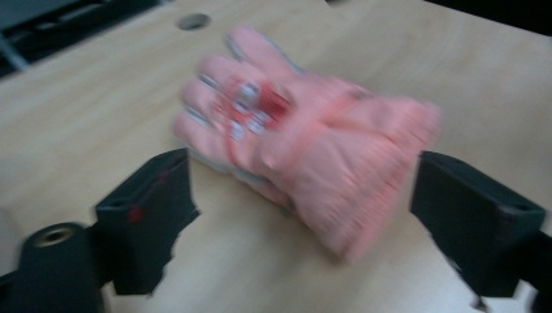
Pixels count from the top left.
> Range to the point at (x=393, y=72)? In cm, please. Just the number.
32.0
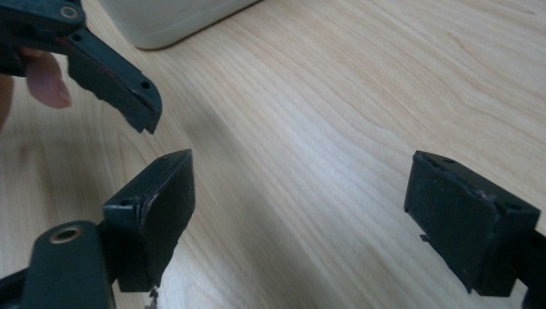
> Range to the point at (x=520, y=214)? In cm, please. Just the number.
6.0
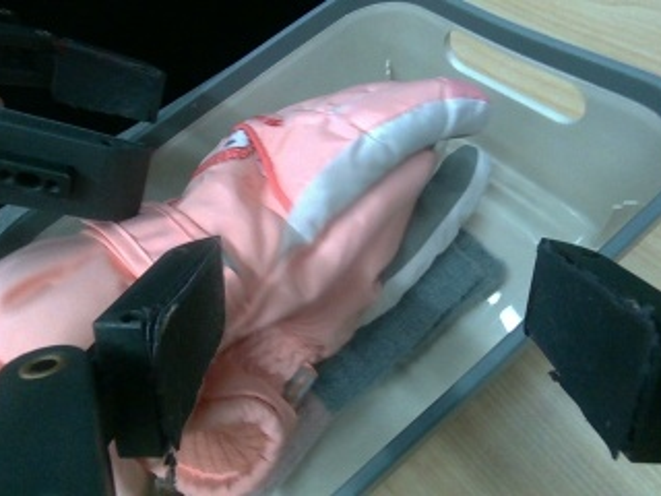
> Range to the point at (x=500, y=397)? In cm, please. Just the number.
20.4
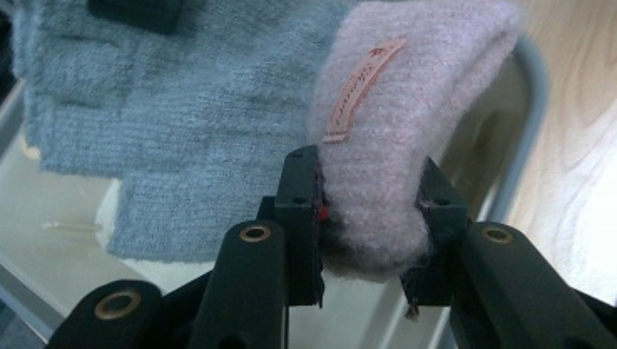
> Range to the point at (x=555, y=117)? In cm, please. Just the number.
19.5
